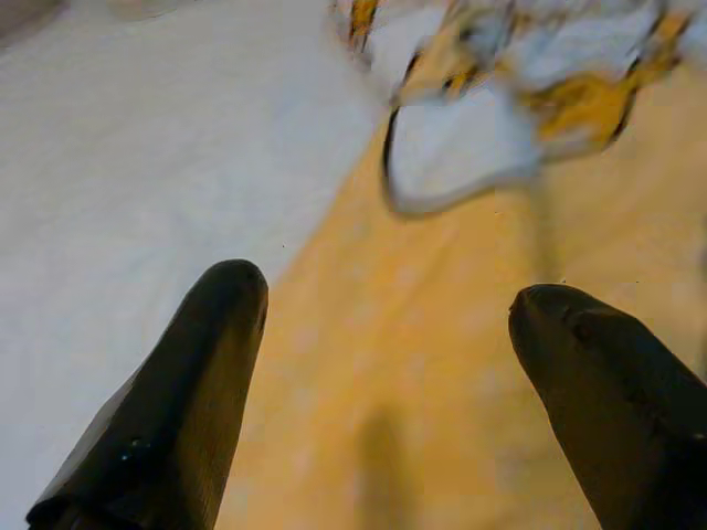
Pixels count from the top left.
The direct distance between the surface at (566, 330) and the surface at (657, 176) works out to 8.6 inches.
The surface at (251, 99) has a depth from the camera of 19.3 inches.
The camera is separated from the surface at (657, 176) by 9.6 inches.
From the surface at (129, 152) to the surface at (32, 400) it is 11.4 inches.
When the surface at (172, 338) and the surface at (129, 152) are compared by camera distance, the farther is the surface at (129, 152).
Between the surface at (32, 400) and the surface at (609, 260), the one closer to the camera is the surface at (609, 260).
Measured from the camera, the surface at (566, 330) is 3.2 inches away.
